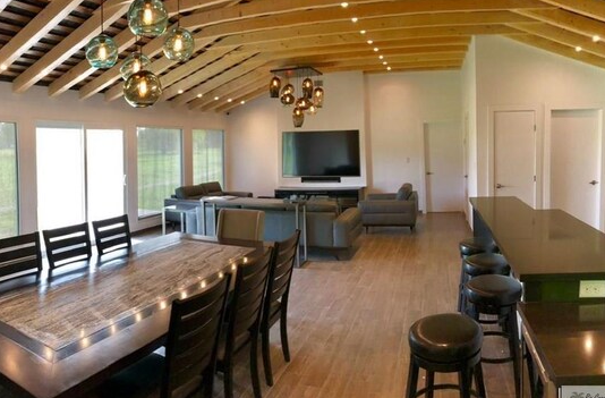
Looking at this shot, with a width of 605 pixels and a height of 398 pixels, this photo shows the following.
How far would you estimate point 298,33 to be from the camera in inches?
267

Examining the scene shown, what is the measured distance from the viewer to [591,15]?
16.8 feet

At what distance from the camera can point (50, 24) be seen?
16.1 ft

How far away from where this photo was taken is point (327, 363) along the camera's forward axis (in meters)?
3.51

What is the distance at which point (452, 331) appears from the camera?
2.23 m

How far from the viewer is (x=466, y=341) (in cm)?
217

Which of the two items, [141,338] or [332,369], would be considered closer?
[141,338]

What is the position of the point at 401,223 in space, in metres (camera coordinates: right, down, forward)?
(1.78, 0.44, 8.50)

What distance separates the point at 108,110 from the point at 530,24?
6852mm

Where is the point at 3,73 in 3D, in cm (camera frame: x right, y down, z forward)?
(-412, -174, 624)

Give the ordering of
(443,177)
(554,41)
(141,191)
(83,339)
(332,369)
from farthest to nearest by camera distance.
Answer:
(443,177)
(141,191)
(554,41)
(332,369)
(83,339)

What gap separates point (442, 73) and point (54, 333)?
33.5 feet

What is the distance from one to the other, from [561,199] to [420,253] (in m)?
2.61

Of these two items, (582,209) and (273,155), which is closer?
(582,209)

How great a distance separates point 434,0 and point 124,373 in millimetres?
5263

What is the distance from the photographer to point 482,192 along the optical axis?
751 centimetres

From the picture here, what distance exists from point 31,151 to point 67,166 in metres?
0.79

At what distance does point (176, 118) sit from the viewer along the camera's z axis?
994cm

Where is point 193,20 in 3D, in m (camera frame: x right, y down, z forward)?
(-1.42, -2.31, 5.95)

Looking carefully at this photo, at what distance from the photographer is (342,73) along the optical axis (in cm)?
1072

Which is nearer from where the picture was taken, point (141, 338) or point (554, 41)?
point (141, 338)

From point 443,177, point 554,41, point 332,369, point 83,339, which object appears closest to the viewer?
point 83,339

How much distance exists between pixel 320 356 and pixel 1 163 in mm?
5475
